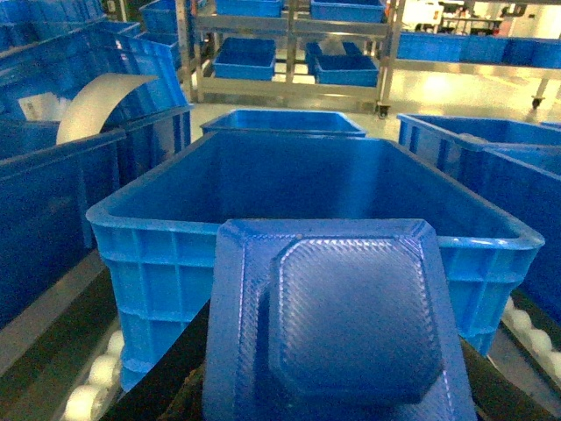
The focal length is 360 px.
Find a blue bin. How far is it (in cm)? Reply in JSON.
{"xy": [322, 123], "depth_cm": 102.5}
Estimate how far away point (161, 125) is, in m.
0.803
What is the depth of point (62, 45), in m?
0.589
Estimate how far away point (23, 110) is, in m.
0.628
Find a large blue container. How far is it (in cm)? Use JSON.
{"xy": [326, 317], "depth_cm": 5.9}
